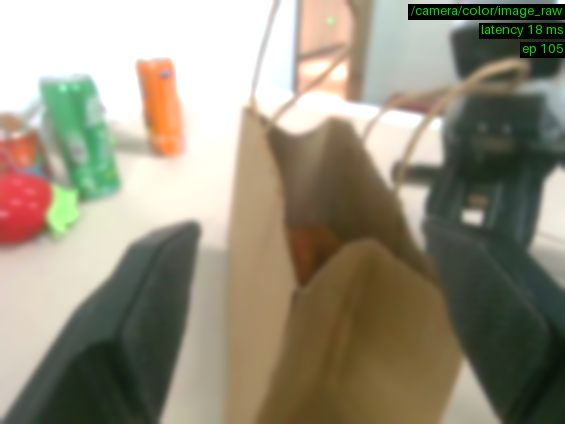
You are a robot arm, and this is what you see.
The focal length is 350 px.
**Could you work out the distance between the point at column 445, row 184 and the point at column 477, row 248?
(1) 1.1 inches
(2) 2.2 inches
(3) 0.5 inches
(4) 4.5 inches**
(4) 4.5 inches

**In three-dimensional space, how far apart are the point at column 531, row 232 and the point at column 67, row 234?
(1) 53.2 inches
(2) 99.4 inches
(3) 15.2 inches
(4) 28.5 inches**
(3) 15.2 inches

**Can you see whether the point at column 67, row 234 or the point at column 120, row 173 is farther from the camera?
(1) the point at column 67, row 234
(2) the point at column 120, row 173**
(2) the point at column 120, row 173

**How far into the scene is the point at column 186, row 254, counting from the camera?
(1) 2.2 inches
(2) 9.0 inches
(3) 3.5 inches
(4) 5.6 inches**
(3) 3.5 inches

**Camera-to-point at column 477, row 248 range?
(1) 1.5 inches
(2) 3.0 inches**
(2) 3.0 inches

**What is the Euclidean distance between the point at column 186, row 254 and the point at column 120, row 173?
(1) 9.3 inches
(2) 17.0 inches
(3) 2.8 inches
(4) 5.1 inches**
(2) 17.0 inches

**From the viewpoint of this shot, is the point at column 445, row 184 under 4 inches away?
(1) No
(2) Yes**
(1) No

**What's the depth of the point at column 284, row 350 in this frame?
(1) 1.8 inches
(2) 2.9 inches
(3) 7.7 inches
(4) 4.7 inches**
(4) 4.7 inches

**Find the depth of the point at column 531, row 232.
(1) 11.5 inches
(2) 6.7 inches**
(2) 6.7 inches

